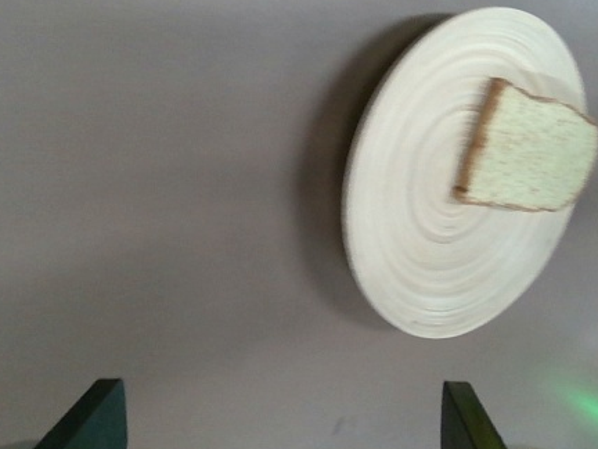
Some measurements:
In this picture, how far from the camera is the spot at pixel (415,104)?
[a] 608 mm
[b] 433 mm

[b] 433 mm

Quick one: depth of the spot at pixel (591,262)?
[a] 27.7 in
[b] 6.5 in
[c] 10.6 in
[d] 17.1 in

[a] 27.7 in

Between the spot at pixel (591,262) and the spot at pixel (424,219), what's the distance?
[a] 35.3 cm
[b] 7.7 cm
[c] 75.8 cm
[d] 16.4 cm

[a] 35.3 cm

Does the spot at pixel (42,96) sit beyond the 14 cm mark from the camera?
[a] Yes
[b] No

[a] Yes

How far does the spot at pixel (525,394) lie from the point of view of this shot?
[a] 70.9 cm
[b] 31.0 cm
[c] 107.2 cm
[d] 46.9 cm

[a] 70.9 cm

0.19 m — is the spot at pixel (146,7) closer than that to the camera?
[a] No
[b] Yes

[a] No

